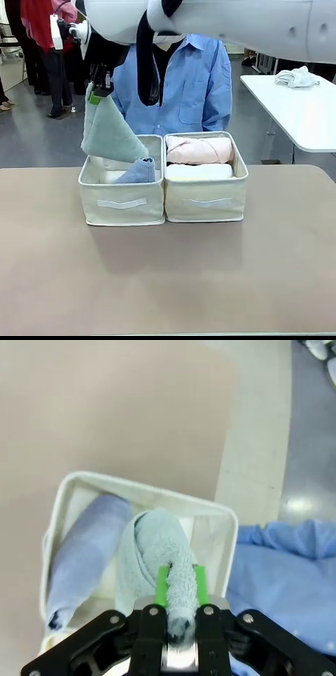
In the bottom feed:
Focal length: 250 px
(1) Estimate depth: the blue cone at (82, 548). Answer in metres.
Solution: That's 0.333 m.
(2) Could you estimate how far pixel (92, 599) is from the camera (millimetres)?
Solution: It's about 441 mm away.
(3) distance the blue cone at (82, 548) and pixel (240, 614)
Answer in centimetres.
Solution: Straight line: 27.8 cm.
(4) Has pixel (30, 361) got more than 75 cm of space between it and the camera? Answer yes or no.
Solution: no
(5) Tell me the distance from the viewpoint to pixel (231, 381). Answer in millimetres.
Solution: The depth is 565 mm.
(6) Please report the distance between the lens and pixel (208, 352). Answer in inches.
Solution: That's 21.5 in.
